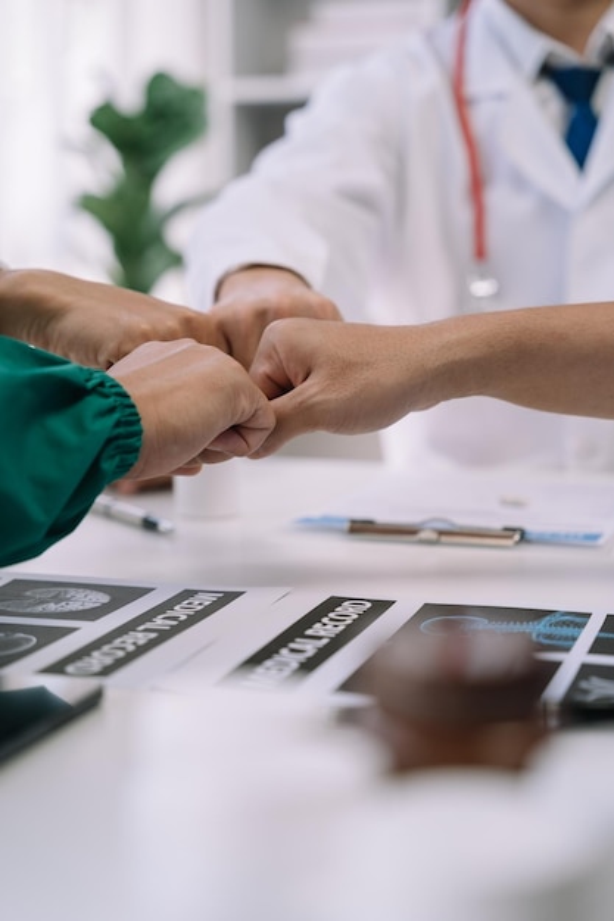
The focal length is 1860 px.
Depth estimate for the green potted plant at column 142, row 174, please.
312.5 cm

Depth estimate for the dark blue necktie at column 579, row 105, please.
233.6 cm

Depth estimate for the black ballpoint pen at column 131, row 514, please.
180.0 cm

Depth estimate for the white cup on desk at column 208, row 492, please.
182.5 cm

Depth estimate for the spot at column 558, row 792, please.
123.7 cm

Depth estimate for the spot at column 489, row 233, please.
236.2 cm

